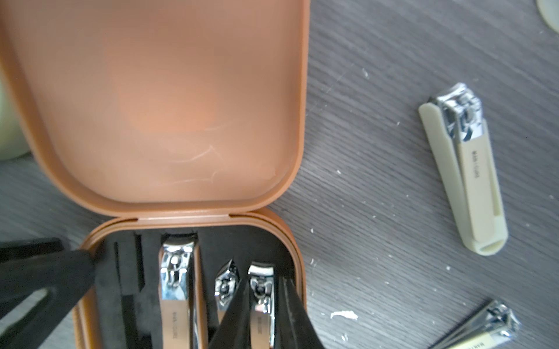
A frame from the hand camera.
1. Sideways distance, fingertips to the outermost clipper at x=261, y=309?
0.006 m left
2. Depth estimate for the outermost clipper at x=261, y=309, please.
0.089 m
